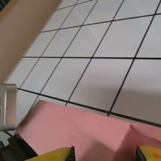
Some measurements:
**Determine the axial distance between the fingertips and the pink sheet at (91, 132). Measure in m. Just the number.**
0.015

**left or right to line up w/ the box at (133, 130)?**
right

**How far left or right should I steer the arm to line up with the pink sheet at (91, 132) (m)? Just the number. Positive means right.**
-0.007

